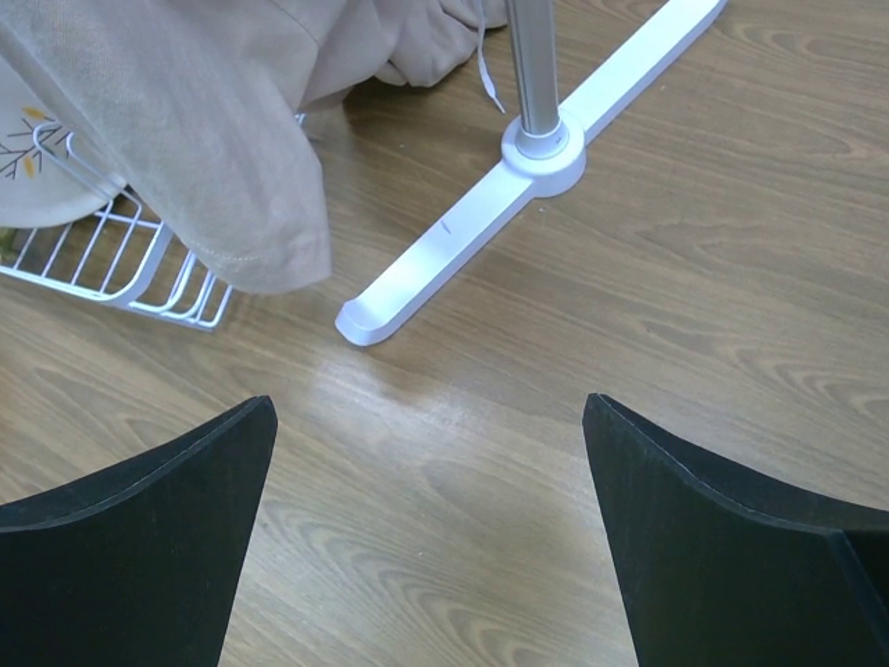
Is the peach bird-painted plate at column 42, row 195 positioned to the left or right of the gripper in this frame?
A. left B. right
A. left
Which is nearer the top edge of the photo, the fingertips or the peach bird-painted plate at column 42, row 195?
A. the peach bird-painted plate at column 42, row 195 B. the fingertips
A. the peach bird-painted plate at column 42, row 195
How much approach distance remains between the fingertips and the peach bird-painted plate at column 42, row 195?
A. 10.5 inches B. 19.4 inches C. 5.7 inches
A. 10.5 inches
